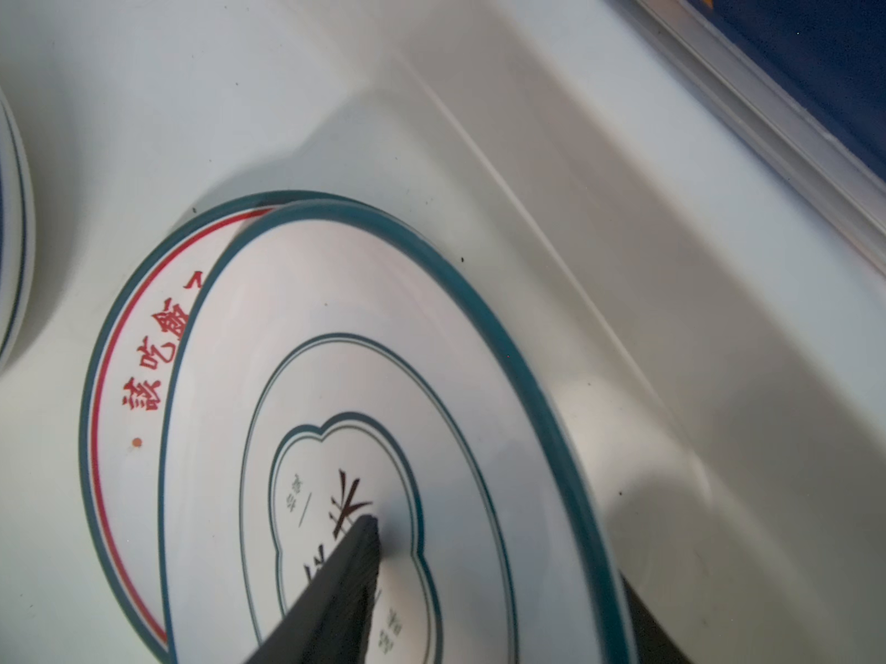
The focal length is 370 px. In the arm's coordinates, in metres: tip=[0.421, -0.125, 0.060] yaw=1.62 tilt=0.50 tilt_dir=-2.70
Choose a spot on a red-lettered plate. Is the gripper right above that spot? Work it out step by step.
Red-lettered plate: at (138, 369)
Spot straight below the gripper: (464, 534)
Offset right in the image ≈ -0.142 m
Offset up in the image ≈ 0.033 m
Image right, in the arm's axes = (cos(yaw), sin(yaw)) = (cos(1.62), sin(1.62)) = (-0.049, 0.999)
Image up, in the arm's axes = (-sin(yaw), cos(yaw)) = (-0.999, -0.049)
Move = offset right × image right + offset up × image up = -0.142 × (-0.049, 0.999) + 0.033 × (-0.999, -0.049) = (-0.026, -0.143) m
Goal = tip + move = (0.421, -0.125) + (-0.026, -0.143) = (0.395, -0.268) m
Length of the move = √((-0.026)² + (-0.143)²) = 0.145 m
Lined up (within 0.02 m)? 0.145 ≥ 0.02, so no
